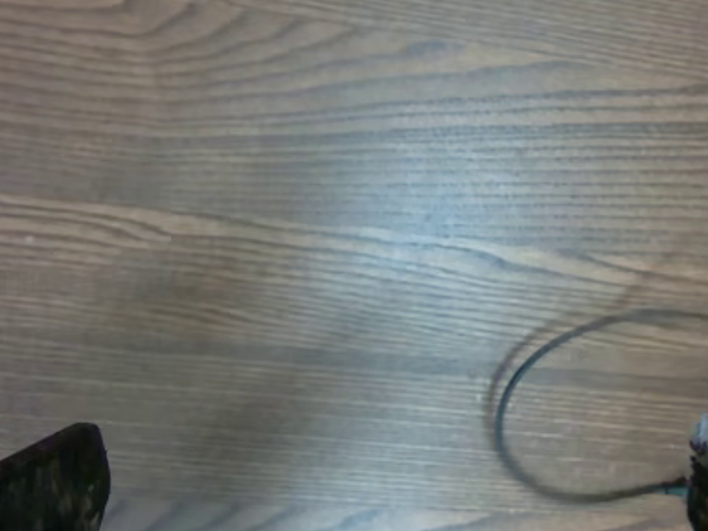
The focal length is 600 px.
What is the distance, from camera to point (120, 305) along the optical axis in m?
0.347

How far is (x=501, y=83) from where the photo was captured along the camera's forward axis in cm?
35.9

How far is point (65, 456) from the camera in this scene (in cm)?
8.8

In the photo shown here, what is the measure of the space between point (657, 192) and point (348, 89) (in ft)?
0.674

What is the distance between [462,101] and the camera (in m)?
0.358

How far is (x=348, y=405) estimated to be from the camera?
0.354 metres

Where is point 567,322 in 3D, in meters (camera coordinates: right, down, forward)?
(0.133, 0.035, 0.361)

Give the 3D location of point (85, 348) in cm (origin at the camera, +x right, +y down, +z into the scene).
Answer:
(-14.7, 4.6, 34.6)

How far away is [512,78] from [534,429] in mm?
217

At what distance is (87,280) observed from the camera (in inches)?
13.61

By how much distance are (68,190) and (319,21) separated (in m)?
0.171

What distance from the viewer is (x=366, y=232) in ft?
1.162

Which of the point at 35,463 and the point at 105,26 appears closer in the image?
the point at 35,463

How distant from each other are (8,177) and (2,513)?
12.41 inches

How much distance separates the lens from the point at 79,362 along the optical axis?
0.345 meters

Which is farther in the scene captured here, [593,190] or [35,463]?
[593,190]

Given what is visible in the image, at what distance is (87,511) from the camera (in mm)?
94

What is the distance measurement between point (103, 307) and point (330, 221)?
0.441 ft

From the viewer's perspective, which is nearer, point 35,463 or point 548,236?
point 35,463

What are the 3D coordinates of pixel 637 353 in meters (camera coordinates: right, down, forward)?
(0.179, 0.056, 0.364)

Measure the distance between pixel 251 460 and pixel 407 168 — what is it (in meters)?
0.192
